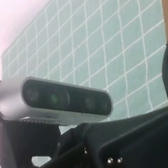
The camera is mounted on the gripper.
What's the 3D distance the spot at [99, 95] to the spot at [102, 29]? Report lengths in centimetres.
Answer:
Straight line: 45.8 centimetres.
For this photo, is the spot at [29, 16] or the spot at [99, 95] closer to the camera?
Answer:
Going with the spot at [99, 95].
In the actual world, the spot at [58, 31] is how far from the spot at [153, 141]? Report lengths in centimetres.
Answer:
Approximately 67.0 centimetres.
Is the spot at [116, 42] nearer than 150 centimetres to the camera or not? (yes/no)
Answer:
Yes
quick q: the spot at [102, 29] farther from cam than the spot at [134, 86]? (yes/no)
Answer:
Yes
Between the spot at [116, 42] and the spot at [134, 86], what's the distance? Report lengths in centimetres.
Answer:
Estimated: 9.6 centimetres.
From where this photo was taken, how far away is the spot at [153, 141]? Report lengths in centimetres.
Answer:
Approximately 20.8 centimetres.
Looking at this photo, what's the depth of the spot at [58, 31]? Report lengths in centimetres.
Answer:
About 86.1 centimetres from the camera.
